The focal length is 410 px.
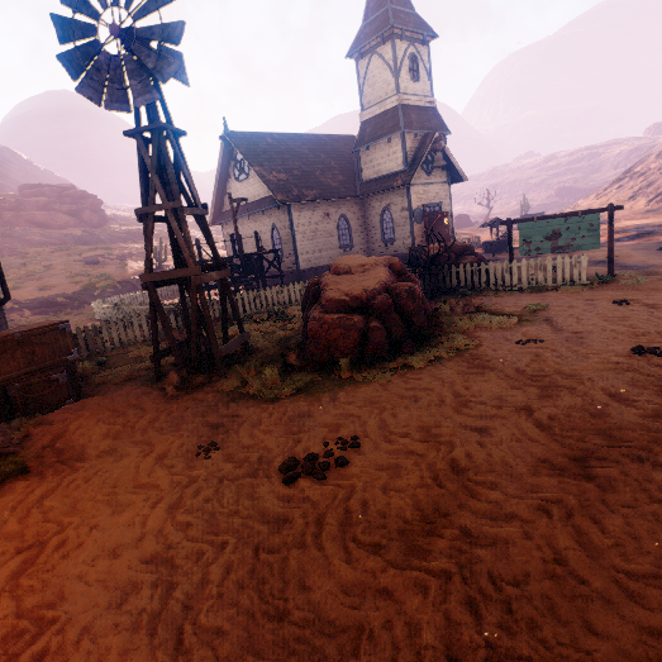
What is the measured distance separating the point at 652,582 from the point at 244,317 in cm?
1486

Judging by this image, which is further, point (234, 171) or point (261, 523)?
point (234, 171)

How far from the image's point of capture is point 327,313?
8341 millimetres

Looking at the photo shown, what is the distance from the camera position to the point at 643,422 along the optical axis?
4853 mm

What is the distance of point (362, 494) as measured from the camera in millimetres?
4221

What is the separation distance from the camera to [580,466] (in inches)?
167

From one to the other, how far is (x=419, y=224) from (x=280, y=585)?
2421cm

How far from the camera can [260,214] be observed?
2668 cm

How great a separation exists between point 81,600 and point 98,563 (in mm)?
395

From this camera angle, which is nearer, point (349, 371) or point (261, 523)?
point (261, 523)

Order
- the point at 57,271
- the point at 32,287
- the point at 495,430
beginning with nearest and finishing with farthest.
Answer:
the point at 495,430 → the point at 32,287 → the point at 57,271

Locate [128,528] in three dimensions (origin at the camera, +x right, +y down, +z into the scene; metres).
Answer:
(-2.12, 2.06, 4.20)

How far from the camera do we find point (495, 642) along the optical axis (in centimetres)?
261

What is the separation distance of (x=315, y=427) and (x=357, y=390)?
4.56ft

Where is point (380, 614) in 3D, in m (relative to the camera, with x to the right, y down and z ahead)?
(0.34, 1.99, 2.88)

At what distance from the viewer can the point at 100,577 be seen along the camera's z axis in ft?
11.7

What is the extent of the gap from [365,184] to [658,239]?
1648 cm

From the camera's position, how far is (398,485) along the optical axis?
4313 millimetres

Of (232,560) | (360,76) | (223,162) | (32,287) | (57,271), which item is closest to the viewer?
(232,560)

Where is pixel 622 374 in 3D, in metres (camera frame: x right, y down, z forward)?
(4.41, 0.65, 6.28)

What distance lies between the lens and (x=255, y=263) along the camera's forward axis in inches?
812

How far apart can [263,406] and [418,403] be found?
257 centimetres
